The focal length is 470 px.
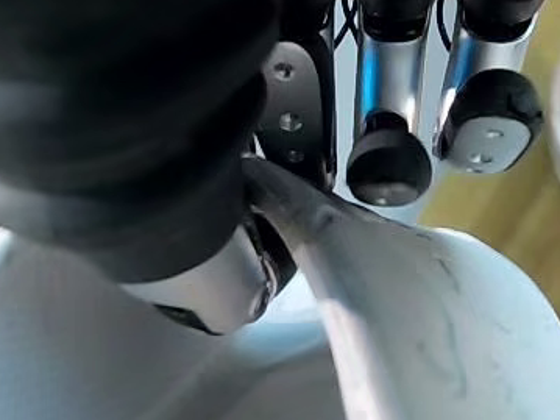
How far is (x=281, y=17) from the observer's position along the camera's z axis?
90mm

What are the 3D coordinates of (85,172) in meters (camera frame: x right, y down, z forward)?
(-0.021, -0.004, 0.055)

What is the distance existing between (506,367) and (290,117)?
69 millimetres

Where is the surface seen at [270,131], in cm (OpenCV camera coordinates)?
(-0.2, -1.8, 11.1)

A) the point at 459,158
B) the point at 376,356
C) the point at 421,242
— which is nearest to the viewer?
the point at 376,356

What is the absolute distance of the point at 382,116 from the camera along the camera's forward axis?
12.6 centimetres

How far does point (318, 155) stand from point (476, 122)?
40mm

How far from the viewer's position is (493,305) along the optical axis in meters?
0.095

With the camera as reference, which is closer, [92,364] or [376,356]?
[376,356]

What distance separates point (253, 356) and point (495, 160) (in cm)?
8.4

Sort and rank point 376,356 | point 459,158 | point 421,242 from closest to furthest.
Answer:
point 376,356, point 421,242, point 459,158

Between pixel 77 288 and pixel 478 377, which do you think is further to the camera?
pixel 77 288

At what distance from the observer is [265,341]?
5.36 inches

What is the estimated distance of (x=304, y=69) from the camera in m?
0.099

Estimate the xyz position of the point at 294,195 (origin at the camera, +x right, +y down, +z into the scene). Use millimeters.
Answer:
(3, -3, 93)

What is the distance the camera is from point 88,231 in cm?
6.2

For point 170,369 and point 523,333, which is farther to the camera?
point 170,369

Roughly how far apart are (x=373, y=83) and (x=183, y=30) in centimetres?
8.3

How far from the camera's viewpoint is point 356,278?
78 millimetres

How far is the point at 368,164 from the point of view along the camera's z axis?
0.122m

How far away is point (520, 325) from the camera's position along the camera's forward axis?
0.320 feet

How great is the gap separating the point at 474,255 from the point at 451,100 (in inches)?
1.56

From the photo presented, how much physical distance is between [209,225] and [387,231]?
36mm
